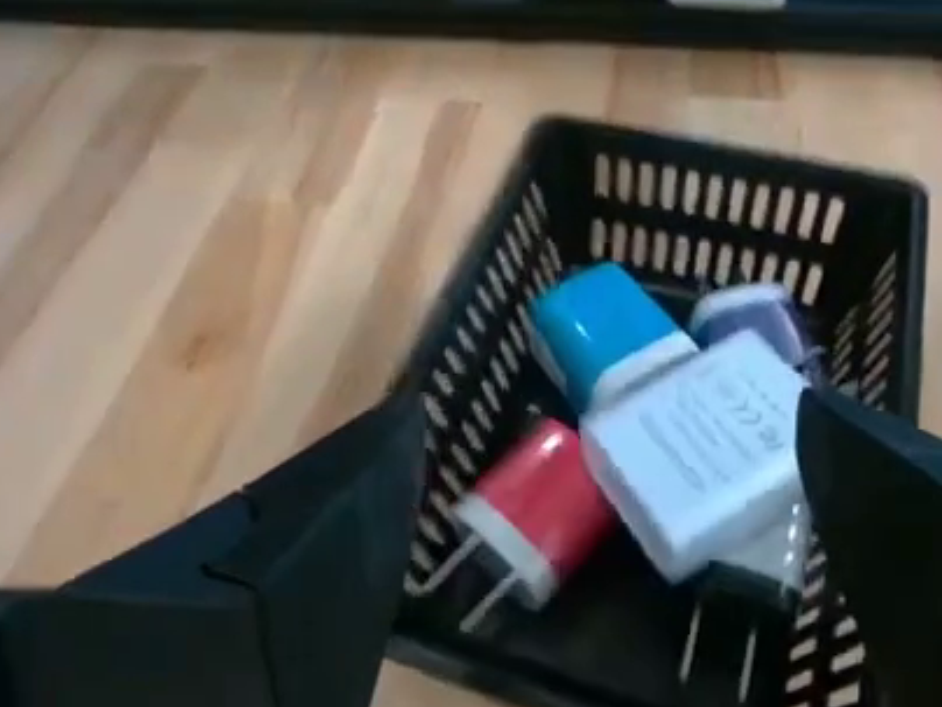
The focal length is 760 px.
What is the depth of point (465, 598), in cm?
18.0
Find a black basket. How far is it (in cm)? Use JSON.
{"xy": [875, 239], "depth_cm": 21.6}
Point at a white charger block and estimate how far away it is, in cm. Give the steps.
Location: (712, 460)
Opposite edges: (667, 367), (758, 543)
Span in the image = √((758 − 667)² + (543 − 367)²) = 198 px
Physical span ≈ 4.4 cm
Distance = focal length × physical span / span in the image = 760 × 4.4 / 198 = 16.9 cm
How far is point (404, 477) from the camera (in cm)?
9.3
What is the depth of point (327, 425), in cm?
22.7
